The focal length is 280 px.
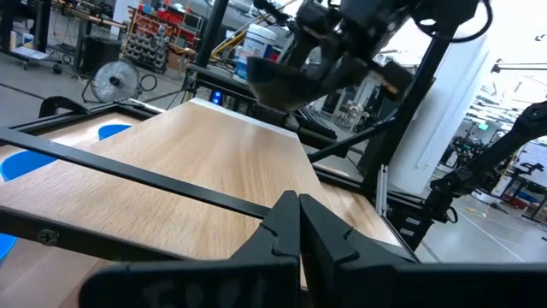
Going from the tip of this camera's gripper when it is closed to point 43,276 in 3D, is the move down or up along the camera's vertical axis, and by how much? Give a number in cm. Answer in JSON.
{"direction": "down", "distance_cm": 9.1}

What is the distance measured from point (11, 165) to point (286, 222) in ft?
1.27

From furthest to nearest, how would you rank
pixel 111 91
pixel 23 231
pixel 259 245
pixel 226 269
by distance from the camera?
pixel 111 91 > pixel 23 231 > pixel 259 245 > pixel 226 269

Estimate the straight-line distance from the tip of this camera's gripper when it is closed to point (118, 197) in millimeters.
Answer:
112

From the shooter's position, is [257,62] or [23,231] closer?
[23,231]

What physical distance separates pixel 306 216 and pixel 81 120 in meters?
0.68

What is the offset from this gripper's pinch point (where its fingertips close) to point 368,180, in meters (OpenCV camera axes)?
(0.277, 0.053, 0.745)

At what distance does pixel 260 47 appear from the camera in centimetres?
105.3

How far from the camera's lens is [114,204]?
0.498 ft

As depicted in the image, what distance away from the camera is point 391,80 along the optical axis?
0.36m

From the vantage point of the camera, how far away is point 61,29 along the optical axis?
3583mm

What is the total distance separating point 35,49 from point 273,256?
452.8cm

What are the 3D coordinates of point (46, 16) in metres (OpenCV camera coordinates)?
(-2.730, -1.667, 3.263)

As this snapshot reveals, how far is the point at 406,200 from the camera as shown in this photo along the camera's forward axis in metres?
0.91

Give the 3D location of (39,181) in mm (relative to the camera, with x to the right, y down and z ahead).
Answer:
(-127, 13, 147)

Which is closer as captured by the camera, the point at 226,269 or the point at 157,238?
the point at 226,269

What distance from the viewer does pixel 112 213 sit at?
14.4 cm

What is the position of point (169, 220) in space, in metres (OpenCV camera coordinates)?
(-0.060, 0.036, 0.155)

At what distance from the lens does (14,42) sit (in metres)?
3.10

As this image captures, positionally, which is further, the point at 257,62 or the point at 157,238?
the point at 257,62

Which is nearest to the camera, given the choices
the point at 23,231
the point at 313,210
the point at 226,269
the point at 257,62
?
the point at 226,269

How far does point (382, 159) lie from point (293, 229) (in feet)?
2.67

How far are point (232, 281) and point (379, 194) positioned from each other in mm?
842

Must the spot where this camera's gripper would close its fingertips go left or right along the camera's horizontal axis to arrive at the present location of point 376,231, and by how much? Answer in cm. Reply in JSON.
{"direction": "right", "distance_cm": 23.3}

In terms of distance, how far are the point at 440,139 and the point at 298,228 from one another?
412.5 centimetres

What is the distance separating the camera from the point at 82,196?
0.486ft

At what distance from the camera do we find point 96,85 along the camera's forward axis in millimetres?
2829
